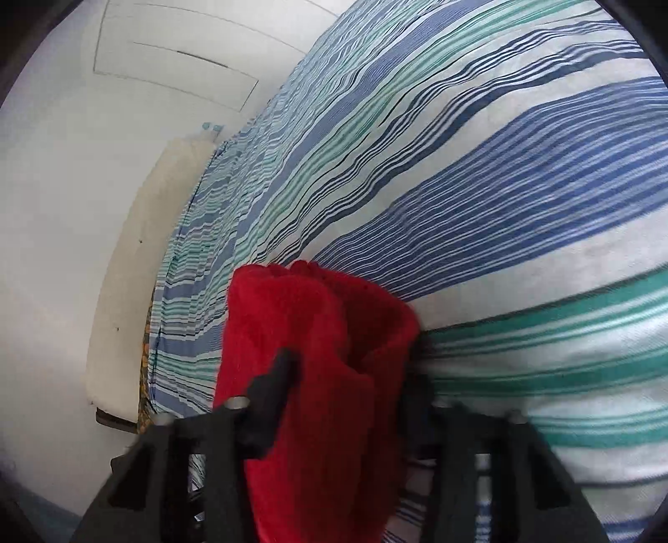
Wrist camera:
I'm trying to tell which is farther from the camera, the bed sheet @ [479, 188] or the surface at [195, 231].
surface at [195, 231]

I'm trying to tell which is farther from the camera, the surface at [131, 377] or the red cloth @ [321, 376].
surface at [131, 377]

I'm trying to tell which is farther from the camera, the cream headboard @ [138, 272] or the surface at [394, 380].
cream headboard @ [138, 272]

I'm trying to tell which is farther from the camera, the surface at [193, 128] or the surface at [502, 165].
surface at [193, 128]

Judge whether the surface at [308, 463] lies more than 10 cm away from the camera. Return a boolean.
false

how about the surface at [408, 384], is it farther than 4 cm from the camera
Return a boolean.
true

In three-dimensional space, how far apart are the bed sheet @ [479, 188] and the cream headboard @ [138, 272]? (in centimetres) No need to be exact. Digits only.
126

